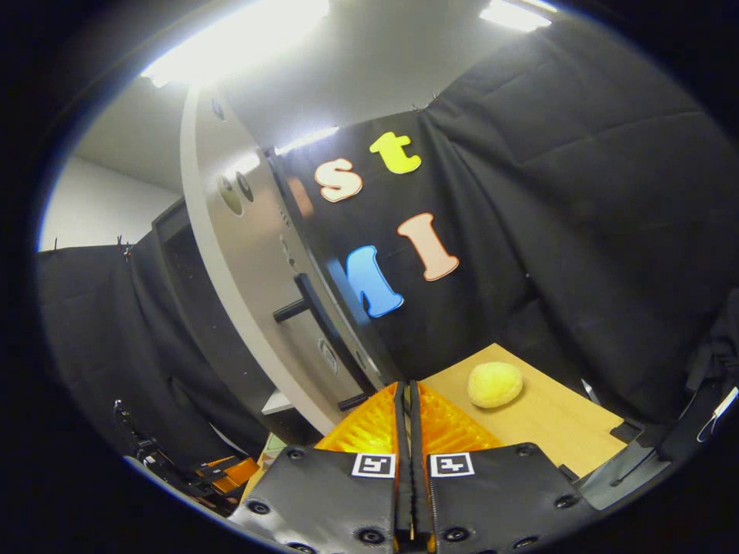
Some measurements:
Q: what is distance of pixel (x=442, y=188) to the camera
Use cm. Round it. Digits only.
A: 104
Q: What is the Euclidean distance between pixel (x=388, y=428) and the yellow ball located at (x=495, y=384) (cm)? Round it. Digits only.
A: 63
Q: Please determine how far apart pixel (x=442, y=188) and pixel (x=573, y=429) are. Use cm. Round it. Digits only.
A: 116
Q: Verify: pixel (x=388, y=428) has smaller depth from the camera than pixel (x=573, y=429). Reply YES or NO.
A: YES
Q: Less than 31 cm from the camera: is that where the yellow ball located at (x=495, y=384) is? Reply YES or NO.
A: NO
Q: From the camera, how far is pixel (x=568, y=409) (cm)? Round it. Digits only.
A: 41
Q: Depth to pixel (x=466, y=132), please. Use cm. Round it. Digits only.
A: 86
